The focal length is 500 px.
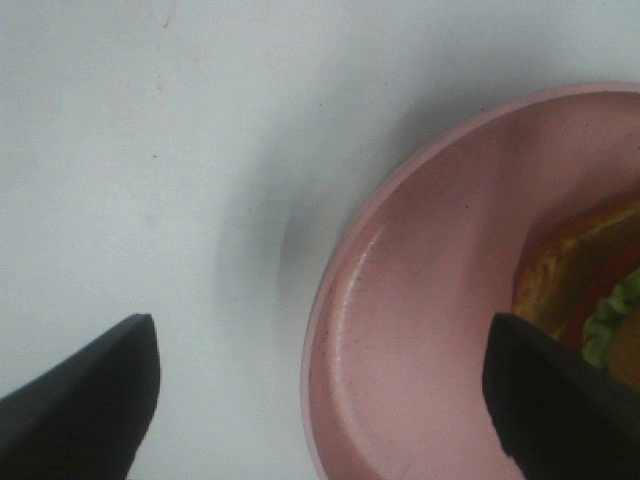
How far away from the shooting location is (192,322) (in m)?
0.208

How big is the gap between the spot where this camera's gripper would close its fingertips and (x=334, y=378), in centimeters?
10.1

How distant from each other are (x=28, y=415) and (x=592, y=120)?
196 millimetres

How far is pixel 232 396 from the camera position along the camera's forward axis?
0.216 metres

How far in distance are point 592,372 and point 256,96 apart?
0.146 meters

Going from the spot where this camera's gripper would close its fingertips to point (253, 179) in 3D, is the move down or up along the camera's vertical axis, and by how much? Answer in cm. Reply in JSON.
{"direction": "up", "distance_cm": 4.8}

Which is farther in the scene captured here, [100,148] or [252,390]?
[252,390]

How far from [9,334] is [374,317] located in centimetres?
14.8

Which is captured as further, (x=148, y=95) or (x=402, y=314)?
(x=402, y=314)

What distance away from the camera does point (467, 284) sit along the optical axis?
21.3 centimetres

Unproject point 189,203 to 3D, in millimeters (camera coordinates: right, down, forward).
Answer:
(-52, -7, 198)

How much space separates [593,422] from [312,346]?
5.27 inches

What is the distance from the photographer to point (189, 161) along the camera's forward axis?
0.195m

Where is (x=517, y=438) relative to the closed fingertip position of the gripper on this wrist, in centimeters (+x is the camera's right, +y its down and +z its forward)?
(4.0, 1.4, -1.7)

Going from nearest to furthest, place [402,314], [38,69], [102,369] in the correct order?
[102,369] < [38,69] < [402,314]

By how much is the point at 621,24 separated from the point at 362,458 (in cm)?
21.0

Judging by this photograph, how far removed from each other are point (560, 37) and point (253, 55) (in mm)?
122

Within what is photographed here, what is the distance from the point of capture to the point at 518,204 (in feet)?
0.668

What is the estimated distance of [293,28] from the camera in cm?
18.9

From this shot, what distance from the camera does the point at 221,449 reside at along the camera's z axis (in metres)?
0.222

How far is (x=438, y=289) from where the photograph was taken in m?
0.213

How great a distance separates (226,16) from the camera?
186 millimetres

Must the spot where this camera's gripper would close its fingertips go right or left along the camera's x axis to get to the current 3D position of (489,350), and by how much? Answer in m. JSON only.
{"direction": "right", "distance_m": 0.039}

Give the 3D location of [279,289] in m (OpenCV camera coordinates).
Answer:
(-0.017, 0.029, 0.209)

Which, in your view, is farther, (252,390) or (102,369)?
(252,390)

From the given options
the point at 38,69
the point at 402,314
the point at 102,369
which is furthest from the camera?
the point at 402,314

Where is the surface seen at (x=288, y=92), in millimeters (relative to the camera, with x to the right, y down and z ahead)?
(-12, -50, 193)
